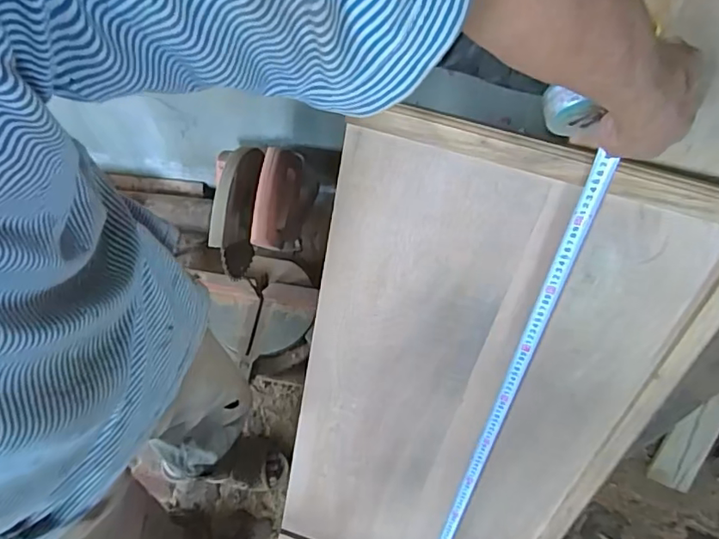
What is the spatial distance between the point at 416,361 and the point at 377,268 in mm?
168

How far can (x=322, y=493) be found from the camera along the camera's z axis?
3.446ft

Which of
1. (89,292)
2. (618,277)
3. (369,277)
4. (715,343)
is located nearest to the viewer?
(89,292)

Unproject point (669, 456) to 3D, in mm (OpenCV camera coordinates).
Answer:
(671, 404, 1169)

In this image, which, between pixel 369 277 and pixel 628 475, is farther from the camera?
pixel 628 475

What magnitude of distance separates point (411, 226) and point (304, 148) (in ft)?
1.99

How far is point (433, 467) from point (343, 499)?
8.88 inches

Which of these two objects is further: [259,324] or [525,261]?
[259,324]

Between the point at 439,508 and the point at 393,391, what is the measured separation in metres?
0.26

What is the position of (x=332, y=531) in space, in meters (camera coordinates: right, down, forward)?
(-0.056, 0.541, 1.109)

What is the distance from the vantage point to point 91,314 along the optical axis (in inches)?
12.90

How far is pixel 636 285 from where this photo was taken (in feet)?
2.18

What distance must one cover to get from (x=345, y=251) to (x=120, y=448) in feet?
1.21

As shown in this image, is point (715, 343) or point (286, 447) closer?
point (715, 343)

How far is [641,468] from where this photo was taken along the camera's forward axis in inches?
49.09

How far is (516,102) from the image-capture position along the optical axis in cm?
94.3

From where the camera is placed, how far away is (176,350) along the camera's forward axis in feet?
1.76

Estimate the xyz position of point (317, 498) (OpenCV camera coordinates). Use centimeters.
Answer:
(-8.2, 45.1, 106.2)

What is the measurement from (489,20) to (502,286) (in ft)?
1.49

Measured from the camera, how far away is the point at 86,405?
346 mm

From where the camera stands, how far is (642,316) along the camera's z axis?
2.222 feet

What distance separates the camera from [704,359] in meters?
0.91

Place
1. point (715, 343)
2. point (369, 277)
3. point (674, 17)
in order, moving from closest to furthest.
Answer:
point (674, 17), point (369, 277), point (715, 343)
